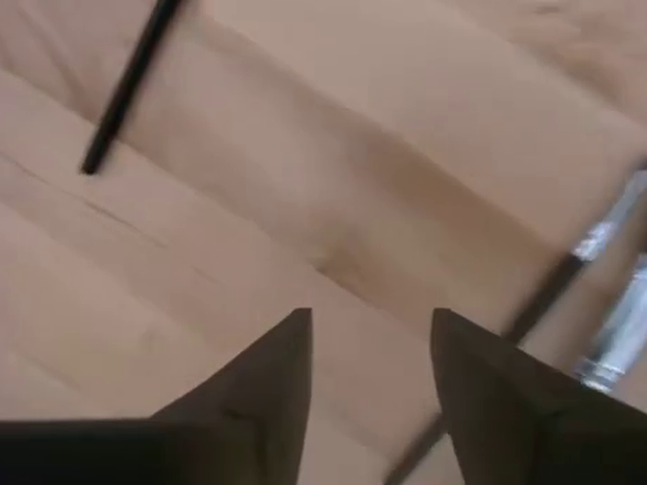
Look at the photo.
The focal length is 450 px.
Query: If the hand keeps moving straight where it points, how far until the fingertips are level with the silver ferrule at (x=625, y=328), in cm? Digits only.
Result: 3.2
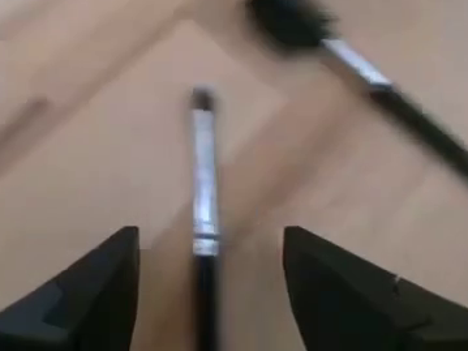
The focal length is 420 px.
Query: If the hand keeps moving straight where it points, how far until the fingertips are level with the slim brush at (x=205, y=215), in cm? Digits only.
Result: 0.9
